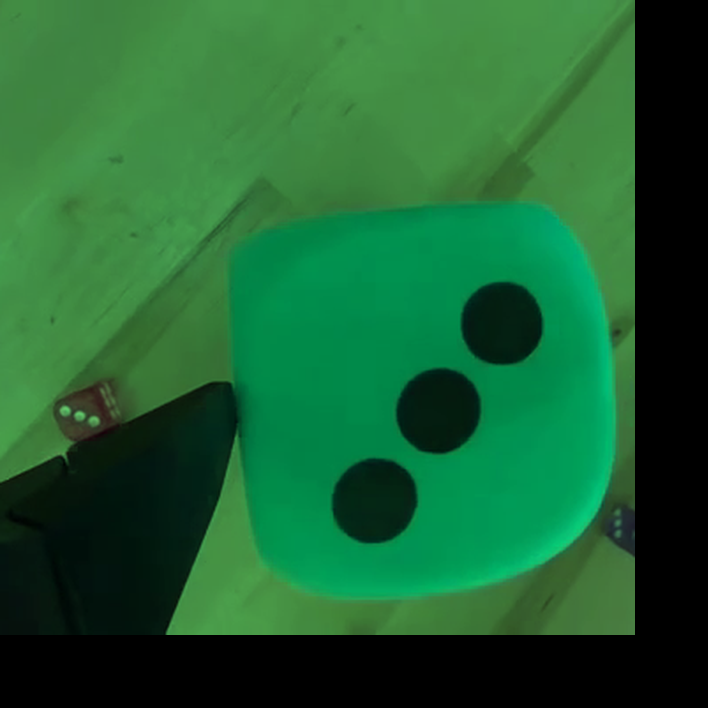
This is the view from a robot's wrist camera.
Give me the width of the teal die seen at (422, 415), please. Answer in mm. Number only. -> 74
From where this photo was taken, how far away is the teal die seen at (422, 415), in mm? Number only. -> 112
